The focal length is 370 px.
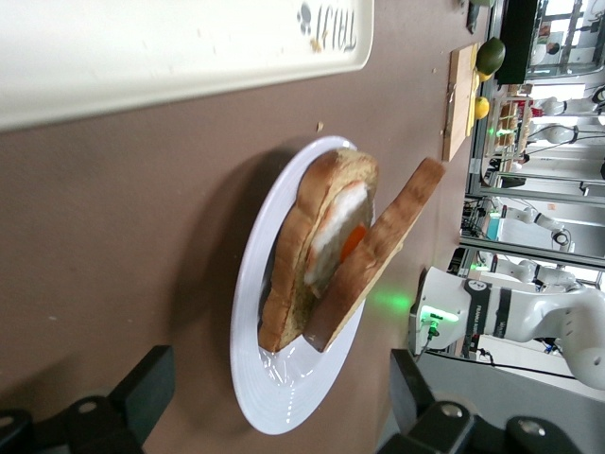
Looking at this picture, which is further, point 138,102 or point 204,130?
point 204,130

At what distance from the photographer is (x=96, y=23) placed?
0.14 m

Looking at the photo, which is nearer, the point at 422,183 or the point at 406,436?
the point at 406,436

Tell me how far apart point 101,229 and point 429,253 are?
0.84 meters

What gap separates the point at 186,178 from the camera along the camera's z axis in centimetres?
18.9

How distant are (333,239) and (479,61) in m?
0.94

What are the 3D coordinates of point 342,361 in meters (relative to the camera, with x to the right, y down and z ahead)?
(0.035, 0.123, 0.346)

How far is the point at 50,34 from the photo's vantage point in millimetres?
124

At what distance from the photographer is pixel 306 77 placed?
0.899 feet

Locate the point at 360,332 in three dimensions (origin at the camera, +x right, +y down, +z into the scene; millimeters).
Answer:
(75, 137, 496)

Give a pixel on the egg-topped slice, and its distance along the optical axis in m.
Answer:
(317, 246), 0.236 m

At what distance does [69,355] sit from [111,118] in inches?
3.87

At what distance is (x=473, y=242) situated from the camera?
1.50 meters

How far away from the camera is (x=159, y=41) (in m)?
0.16

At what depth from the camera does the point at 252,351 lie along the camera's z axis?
0.21 meters

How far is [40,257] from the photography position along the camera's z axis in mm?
134

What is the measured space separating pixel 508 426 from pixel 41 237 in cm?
16.4

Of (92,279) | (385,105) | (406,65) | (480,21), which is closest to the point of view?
(92,279)
